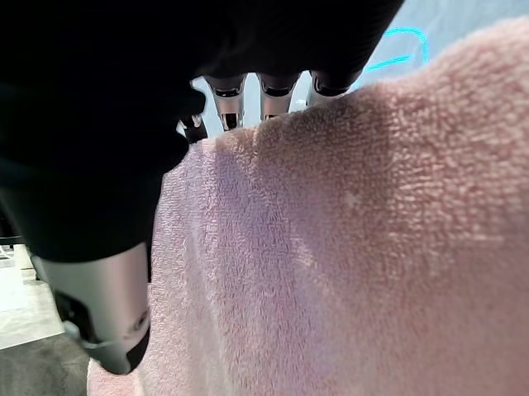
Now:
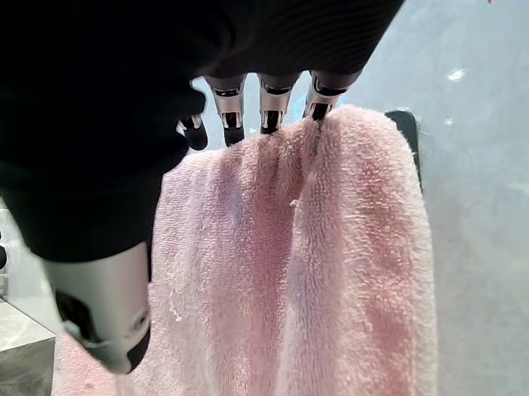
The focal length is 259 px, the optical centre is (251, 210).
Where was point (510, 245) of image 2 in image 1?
out of view
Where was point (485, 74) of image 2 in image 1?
out of view
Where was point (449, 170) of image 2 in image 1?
out of view
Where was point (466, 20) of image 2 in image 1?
out of view
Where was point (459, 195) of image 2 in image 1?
out of view
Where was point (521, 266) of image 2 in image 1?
out of view
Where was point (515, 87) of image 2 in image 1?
out of view
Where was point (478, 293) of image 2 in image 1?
out of view
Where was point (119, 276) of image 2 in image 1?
on the gripper
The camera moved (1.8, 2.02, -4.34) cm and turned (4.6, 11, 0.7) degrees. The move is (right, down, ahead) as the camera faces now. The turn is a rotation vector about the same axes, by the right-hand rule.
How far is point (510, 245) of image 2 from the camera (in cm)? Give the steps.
Same point in image 1: out of view, so can't triangulate
Depth by eye ≈ 14.6 cm
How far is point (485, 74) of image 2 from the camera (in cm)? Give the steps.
Same point in image 1: out of view, so can't triangulate
Depth by eye ≈ 16.0 cm
